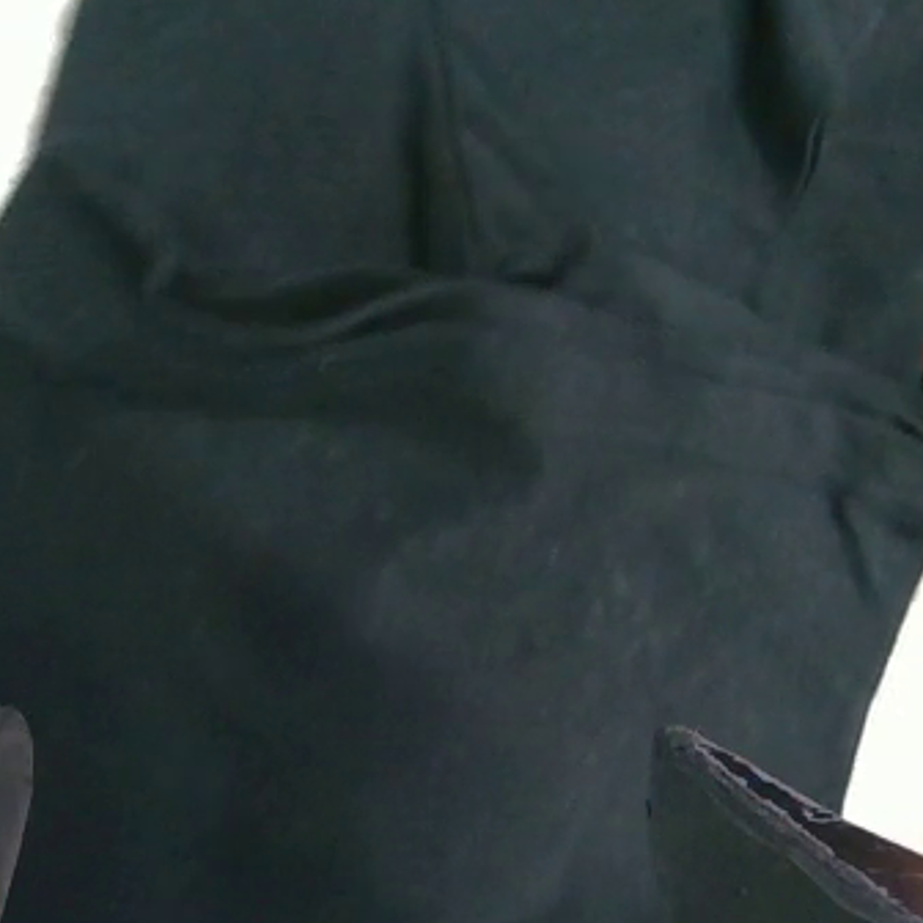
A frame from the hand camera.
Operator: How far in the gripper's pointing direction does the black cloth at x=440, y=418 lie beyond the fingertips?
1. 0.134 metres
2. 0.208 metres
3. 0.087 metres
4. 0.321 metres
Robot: 3. 0.087 metres
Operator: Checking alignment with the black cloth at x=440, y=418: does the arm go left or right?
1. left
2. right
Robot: 2. right
